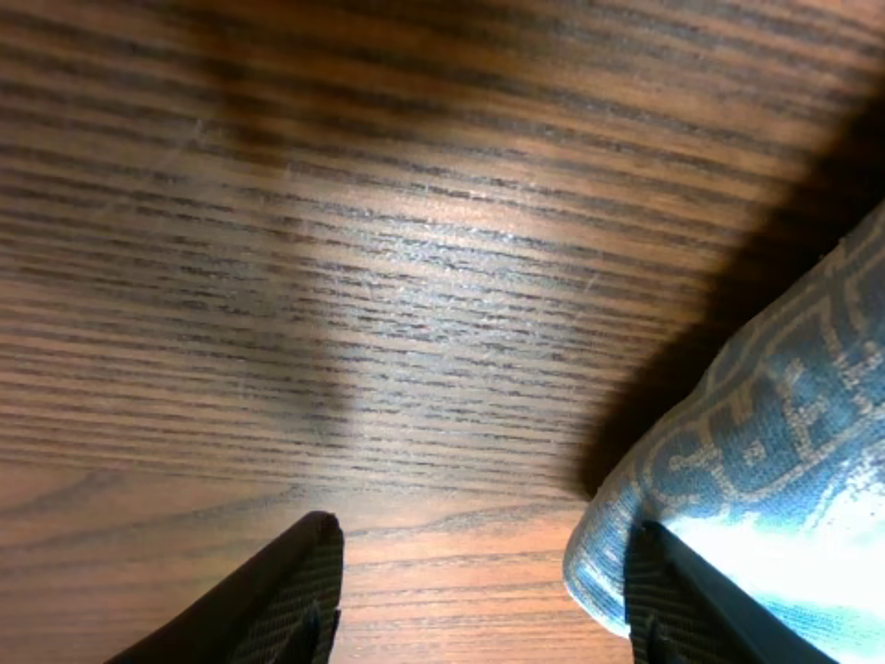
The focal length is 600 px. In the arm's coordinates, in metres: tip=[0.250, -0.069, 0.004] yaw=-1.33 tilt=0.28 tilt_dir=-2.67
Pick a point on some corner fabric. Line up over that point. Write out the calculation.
Corner fabric: at (858, 467)
Where the gripper would land: (478, 459)
Error right in the picture ≈ 0.052 m
Error up in the picture ≈ 0.020 m
Picture right, in the arm's axes = (cos(yaw), sin(yaw)) = (cos(-1.33), sin(-1.33)) = (0.238, -0.971)
Picture up, in the arm's axes = (-sin(yaw), cos(yaw)) = (0.971, 0.238)
Move = error right × picture right + error up × picture up = 0.052 × (0.238, -0.971) + 0.020 × (0.971, 0.238) = (0.032, -0.046) m
Goal = tip + move = (0.250, -0.069) + (0.032, -0.046) = (0.282, -0.115) m
Distance to move = √(0.032² + (-0.046)²) = 0.056 m
Already lined up (within 0.02 m)? 0.056 ≥ 0.02, so no
